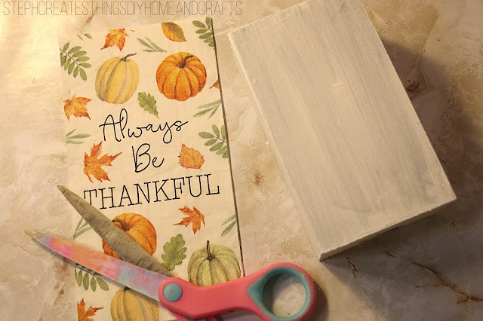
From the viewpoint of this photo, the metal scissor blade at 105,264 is 460 millimetres away.
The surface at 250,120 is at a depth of 496 millimetres.
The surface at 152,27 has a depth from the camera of 513 millimetres.
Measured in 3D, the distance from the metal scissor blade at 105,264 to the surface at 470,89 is 292 millimetres.
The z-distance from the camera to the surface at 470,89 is 497 millimetres.
